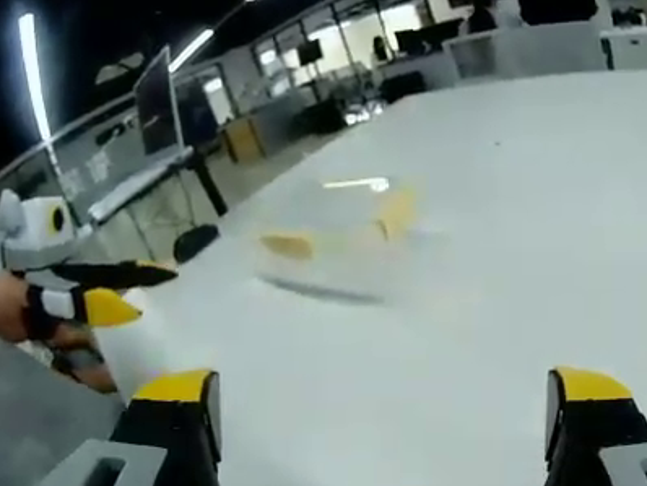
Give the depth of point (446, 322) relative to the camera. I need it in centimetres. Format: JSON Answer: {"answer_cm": 24.5}
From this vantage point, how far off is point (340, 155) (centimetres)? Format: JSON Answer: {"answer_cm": 76.6}
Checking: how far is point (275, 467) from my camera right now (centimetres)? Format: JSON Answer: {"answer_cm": 19.6}
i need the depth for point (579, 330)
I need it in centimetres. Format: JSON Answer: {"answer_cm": 17.9}
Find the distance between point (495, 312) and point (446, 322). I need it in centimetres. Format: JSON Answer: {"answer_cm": 3.8}
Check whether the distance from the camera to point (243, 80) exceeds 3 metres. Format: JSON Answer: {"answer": true}
